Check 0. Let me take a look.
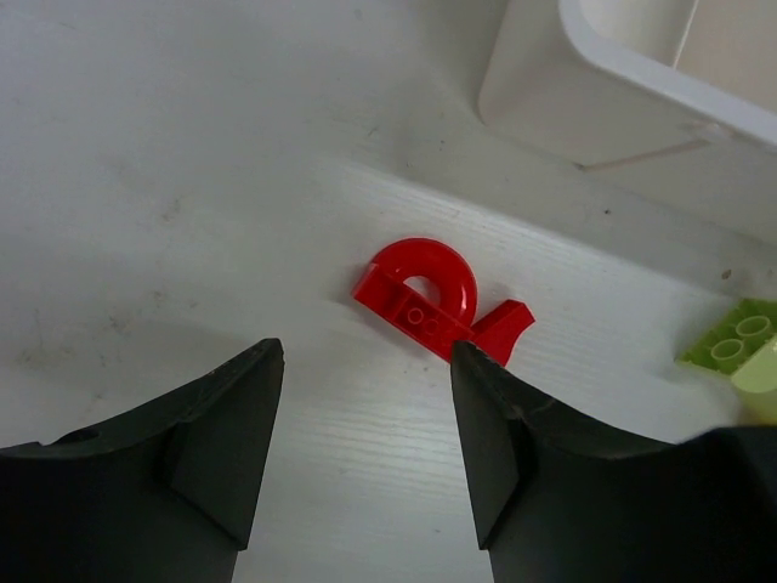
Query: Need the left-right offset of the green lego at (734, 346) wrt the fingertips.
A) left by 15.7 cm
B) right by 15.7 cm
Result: B
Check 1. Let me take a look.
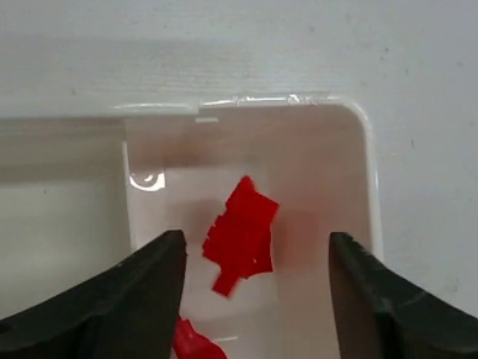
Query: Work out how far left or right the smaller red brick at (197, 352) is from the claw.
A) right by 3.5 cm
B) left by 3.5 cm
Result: B
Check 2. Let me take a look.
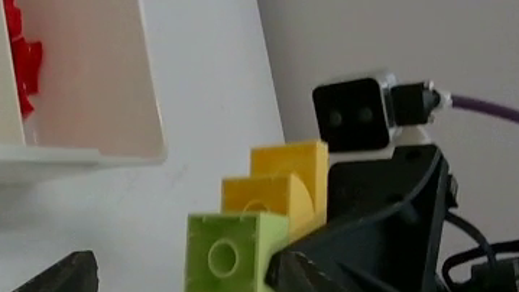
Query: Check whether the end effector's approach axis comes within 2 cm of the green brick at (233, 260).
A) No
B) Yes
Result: A
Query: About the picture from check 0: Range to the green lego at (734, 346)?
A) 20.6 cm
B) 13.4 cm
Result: A
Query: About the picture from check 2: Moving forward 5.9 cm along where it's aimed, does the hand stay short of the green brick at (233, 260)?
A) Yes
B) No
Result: B
